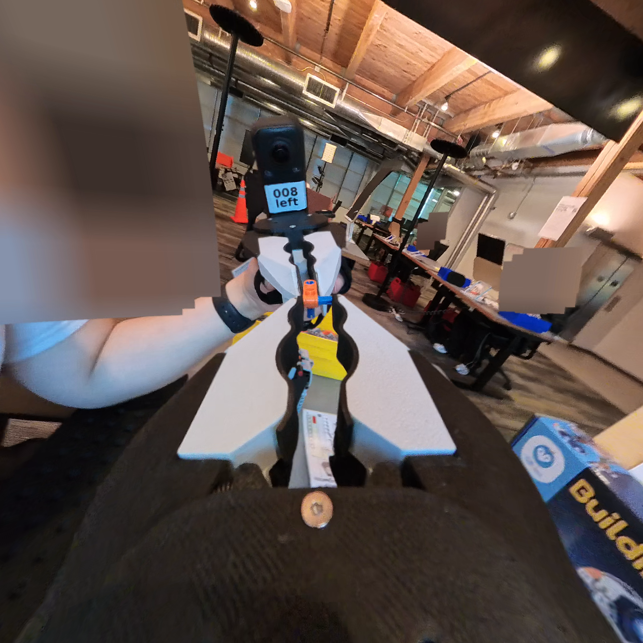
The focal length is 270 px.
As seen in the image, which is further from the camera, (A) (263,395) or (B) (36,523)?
(B) (36,523)

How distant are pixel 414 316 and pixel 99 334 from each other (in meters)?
3.819

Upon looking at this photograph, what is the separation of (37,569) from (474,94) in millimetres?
6777

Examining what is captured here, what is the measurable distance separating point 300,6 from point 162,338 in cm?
615.2

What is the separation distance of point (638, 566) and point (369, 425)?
305 millimetres

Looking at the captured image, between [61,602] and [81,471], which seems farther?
[81,471]

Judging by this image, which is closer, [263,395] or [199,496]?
[199,496]

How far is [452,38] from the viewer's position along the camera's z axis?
6.762 ft

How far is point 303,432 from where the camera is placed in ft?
1.483

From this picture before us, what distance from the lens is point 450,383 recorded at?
8.2 cm

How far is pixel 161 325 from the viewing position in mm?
328

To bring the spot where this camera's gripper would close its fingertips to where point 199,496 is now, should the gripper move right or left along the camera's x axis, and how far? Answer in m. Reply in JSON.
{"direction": "left", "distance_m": 0.023}

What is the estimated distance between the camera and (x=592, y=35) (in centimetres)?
210.1

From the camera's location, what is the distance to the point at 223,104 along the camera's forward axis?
7.566 feet

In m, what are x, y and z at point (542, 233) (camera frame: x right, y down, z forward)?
(2.475, -0.989, 3.023)

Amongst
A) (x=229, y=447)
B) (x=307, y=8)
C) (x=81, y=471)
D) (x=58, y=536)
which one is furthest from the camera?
(x=307, y=8)

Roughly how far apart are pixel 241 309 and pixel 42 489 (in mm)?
252

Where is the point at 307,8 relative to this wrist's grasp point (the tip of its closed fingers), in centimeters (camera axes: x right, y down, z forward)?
(-20.9, -472.6, 393.6)

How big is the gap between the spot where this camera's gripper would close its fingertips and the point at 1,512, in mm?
340

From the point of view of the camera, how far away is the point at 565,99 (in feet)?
7.526

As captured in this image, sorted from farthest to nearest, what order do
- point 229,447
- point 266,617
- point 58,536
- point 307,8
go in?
1. point 307,8
2. point 58,536
3. point 229,447
4. point 266,617

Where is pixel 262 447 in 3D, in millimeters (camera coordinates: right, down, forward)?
(-15, 32, 67)

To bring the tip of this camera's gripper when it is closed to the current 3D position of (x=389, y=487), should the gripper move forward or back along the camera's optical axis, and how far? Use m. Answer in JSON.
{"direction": "back", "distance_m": 0.097}

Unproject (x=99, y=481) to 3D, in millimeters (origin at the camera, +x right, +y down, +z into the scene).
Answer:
(-230, 166, 279)

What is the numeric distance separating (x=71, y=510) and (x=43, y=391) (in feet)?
0.425

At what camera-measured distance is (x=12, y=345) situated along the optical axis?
0.261 m

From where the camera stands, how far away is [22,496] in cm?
24.8
